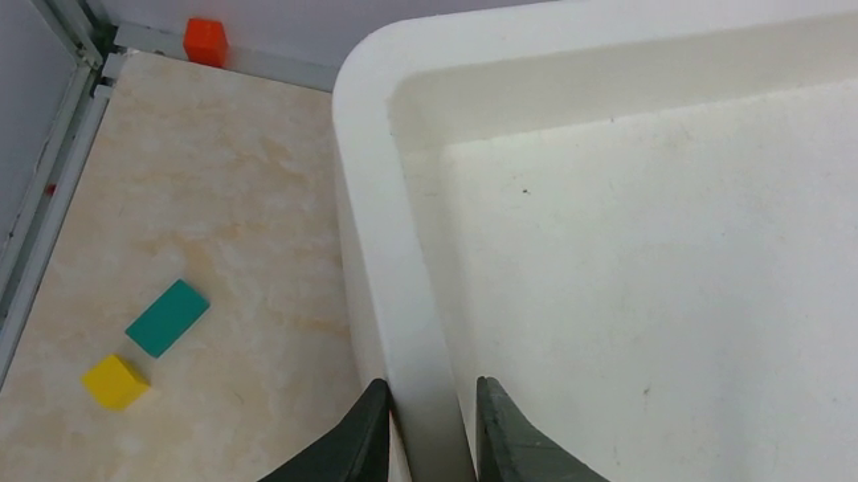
From the image, the width of the teal brick at (179, 307) is estimated at 1 in.
In the real world, the longest dimension of the teal brick at (179, 307) is about 2 in.
The span of the yellow brick at (115, 384) from edge to edge is 1 in.
Along the camera's viewing axis, the yellow brick at (115, 384) is 14 in out.
